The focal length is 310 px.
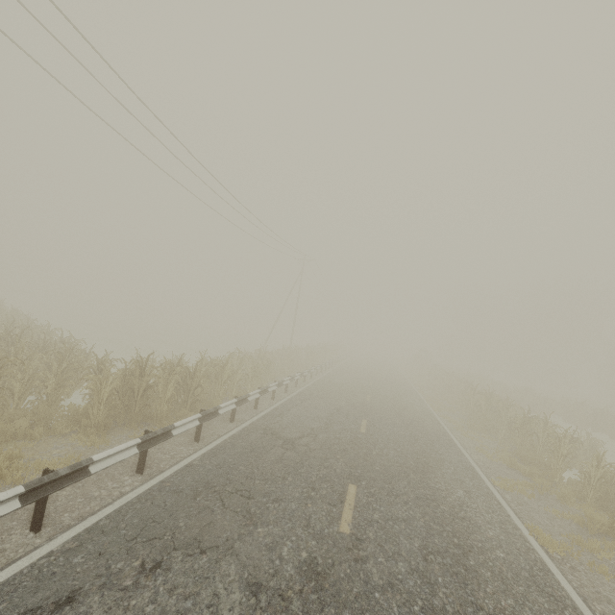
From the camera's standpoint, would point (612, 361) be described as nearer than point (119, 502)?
No

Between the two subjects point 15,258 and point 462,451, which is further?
point 15,258

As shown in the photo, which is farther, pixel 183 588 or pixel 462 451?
pixel 462 451

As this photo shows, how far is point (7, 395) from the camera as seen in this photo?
8766 millimetres

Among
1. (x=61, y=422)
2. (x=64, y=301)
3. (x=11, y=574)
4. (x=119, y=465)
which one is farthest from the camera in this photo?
(x=64, y=301)

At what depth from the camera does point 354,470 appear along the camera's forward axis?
25.0ft

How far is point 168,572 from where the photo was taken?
385 cm

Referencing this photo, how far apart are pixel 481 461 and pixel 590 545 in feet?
14.2

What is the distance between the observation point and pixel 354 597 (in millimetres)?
3920

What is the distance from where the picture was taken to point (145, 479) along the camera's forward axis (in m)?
6.08

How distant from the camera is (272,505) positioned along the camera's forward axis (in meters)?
5.57

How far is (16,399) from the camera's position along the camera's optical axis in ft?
25.7

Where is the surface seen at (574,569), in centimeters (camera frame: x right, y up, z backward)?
(498, -489, -574)

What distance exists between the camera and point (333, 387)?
61.5ft

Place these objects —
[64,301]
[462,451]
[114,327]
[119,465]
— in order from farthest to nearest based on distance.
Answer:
1. [64,301]
2. [114,327]
3. [462,451]
4. [119,465]

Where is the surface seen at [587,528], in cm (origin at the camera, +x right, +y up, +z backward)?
(678, -533, -744)

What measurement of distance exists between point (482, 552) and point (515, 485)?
495 cm

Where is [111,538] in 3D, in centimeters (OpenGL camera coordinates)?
(-272, -321, -428)
